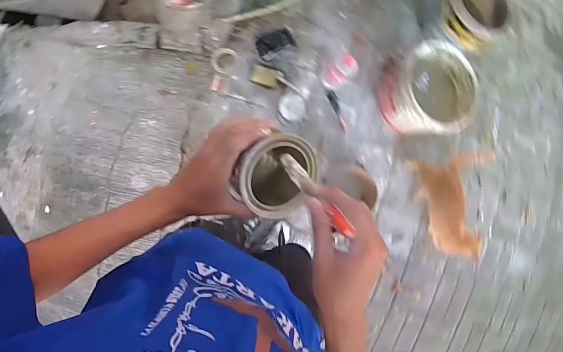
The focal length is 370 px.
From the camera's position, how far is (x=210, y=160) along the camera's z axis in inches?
16.26

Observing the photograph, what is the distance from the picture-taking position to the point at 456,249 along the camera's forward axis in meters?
1.430

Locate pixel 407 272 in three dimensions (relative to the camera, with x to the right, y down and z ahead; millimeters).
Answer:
(598, 441, 1631)

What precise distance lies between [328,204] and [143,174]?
4.124 ft

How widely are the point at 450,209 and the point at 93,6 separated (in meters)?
1.752

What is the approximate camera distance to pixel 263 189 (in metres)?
0.510

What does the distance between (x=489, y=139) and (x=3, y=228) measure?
2.228 metres

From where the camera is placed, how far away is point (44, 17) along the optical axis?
1379 millimetres

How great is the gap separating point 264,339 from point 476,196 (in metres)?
1.700

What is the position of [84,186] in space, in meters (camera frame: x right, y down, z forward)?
(-0.807, 0.045, 1.378)

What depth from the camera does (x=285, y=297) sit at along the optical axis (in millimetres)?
547

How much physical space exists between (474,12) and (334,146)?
877 mm

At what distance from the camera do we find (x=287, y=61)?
1.555m

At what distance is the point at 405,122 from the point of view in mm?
1371

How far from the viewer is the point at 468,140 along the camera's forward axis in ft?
5.542

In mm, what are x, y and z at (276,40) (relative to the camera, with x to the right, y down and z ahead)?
(-9, -588, 1548)

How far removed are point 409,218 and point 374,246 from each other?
140.7 cm

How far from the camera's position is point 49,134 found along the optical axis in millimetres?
1340
